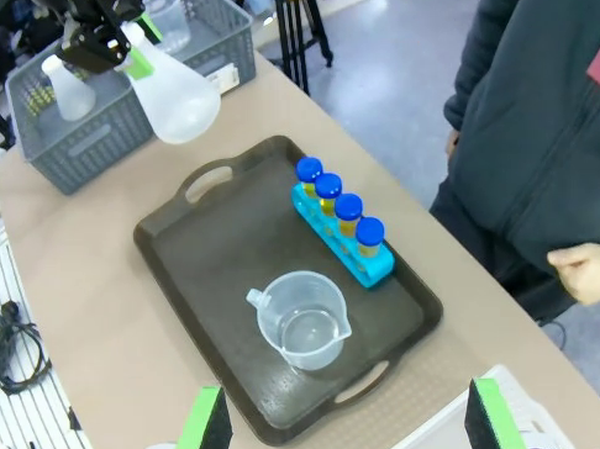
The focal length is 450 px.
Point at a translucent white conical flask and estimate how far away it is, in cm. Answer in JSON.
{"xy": [180, 102], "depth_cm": 41.7}
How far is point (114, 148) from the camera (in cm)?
68.5
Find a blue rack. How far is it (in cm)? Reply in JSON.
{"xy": [369, 270], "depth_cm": 55.7}
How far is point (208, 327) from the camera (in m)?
0.588
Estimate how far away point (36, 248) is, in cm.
65.2
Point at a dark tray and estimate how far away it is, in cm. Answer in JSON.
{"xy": [210, 248], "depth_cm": 63.5}
